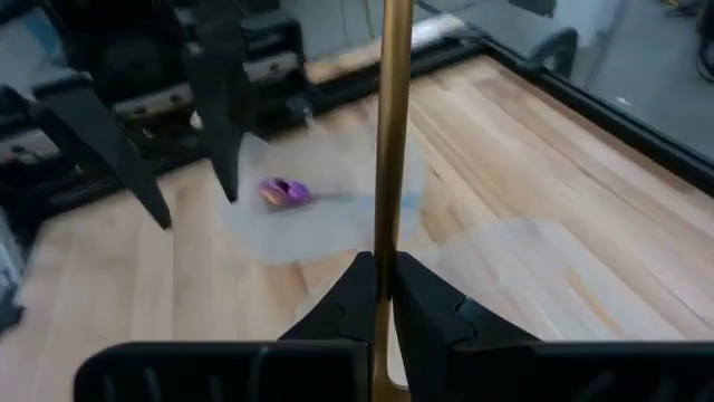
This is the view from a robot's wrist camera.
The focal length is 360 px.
Find the depth of the spot at pixel <174, 48>.
About 20.1cm.

In the actual world, the spot at pixel <354, 274> is how far from the gold spoon at pixel <391, 134>?
About 3.6cm.

depth of the gold spoon at pixel <391, 134>
About 9.2cm.

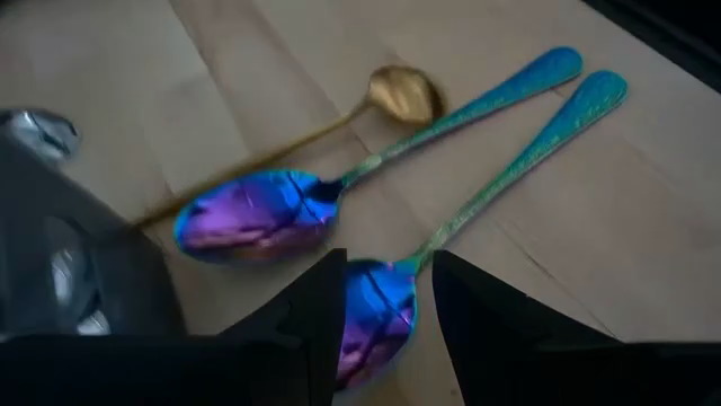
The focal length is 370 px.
Find the depth of the gold spoon at pixel <400, 93>.
About 17.5cm.

In the actual world, the gold spoon at pixel <400, 93> is how far from the spot at pixel <581, 93>?
About 8.7cm.

depth of the spot at pixel <581, 93>
About 17.3cm.

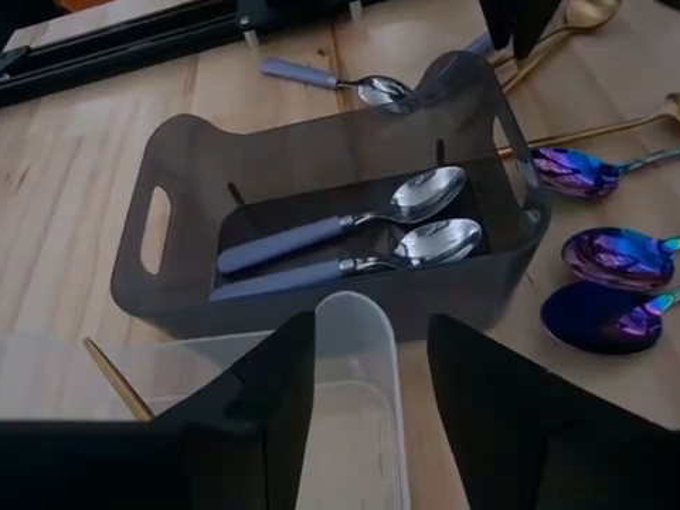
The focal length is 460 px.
Find the depth of the spot at pixel <421, 434>.
About 21.9cm.

In the actual world, the spot at pixel <221, 316> is how far from the tub at pixel <357, 326>?
About 5.9cm.

depth of the tub at pixel <357, 326>
About 20.2cm.

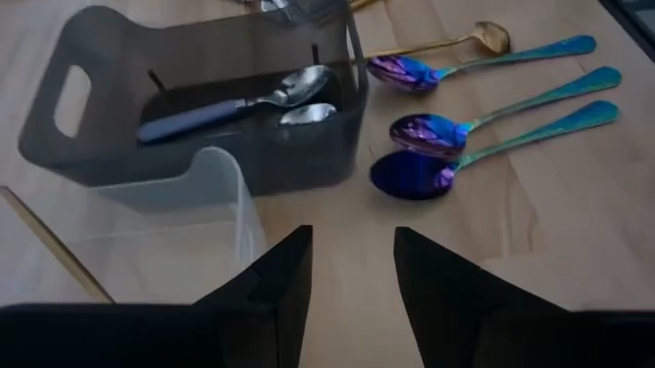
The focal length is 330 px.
Find the depth of the dark grey tray at pixel <102, 61>.
About 24.8cm.

In the actual world, the spot at pixel <486, 140> is how far from the gold spoon at pixel <491, 37>?
About 10.4cm.

depth of the gold spoon at pixel <491, 37>
About 28.5cm.

